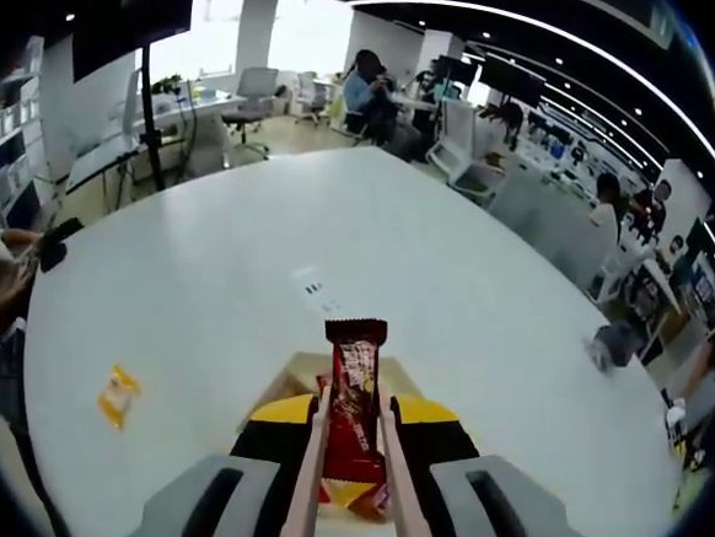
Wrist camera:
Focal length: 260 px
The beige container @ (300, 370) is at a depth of 272 mm.
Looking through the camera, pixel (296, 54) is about 3425 mm away.
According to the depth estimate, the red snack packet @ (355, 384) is 125 mm from the camera.
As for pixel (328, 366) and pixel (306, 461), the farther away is pixel (328, 366).
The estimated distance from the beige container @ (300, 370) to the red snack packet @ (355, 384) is 169 mm.
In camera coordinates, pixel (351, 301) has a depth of 381 mm.
